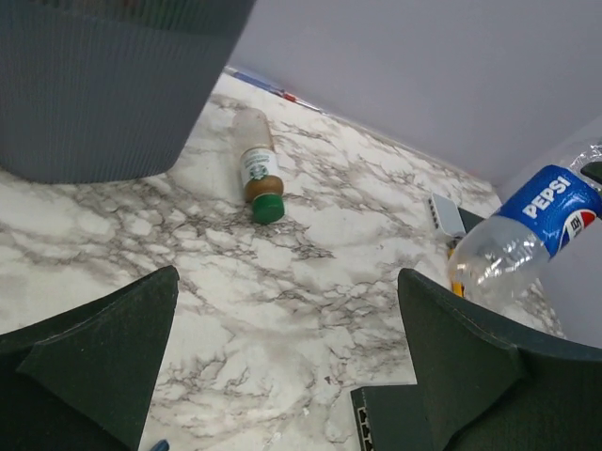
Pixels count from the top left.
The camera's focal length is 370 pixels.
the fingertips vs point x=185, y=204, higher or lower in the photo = Lower
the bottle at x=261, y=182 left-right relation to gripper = Left
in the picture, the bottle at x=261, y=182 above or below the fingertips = Above
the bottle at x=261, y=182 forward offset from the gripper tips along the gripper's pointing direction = 10 inches
